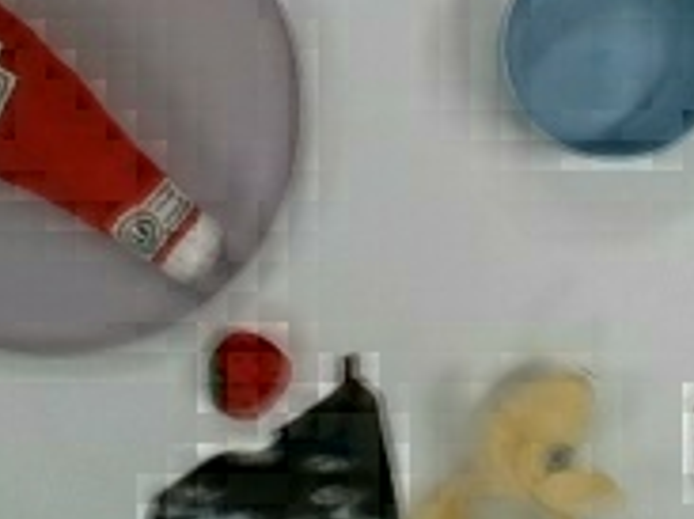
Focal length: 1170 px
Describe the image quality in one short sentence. The image is blurry and low-resolution, with visible blocky compression artifacts.
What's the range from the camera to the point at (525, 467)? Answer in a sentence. Looking through the camera, the point at (525, 467) is about 60.0 centimetres away.
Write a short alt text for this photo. Red tube on a plate, with other items on a white surface
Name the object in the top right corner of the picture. A blue bowl or cup
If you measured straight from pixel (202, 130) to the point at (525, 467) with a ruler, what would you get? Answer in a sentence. The real-world distance between pixel (202, 130) and the point at (525, 467) is approximately 23.7 centimetres.
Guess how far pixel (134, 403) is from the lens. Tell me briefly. Pixel (134, 403) has a depth from the camera of 59.3 centimetres.
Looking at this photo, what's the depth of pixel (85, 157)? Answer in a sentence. From the viewpoint of this photo, pixel (85, 157) is 53.8 centimetres away.
